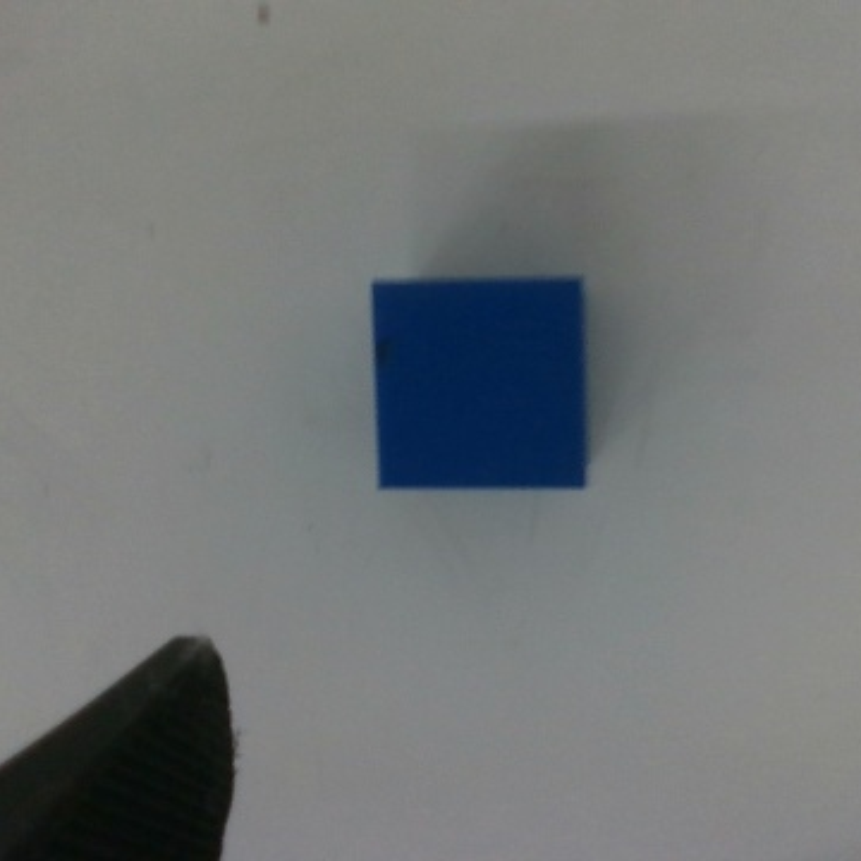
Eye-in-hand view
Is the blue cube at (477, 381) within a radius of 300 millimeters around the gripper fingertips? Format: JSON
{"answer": true}
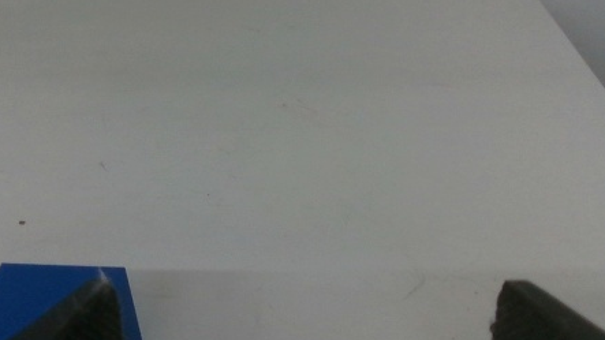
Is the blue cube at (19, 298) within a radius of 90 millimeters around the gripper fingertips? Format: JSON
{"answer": false}
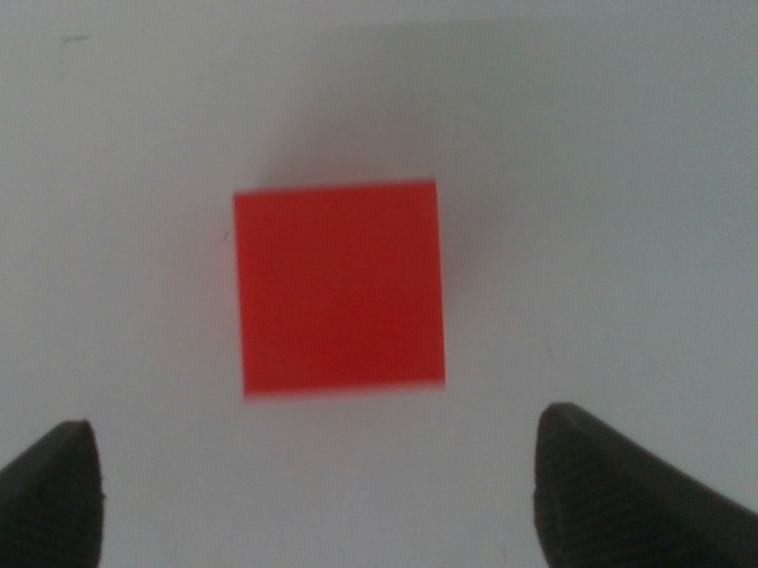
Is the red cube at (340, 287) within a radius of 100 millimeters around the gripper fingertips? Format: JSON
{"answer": true}
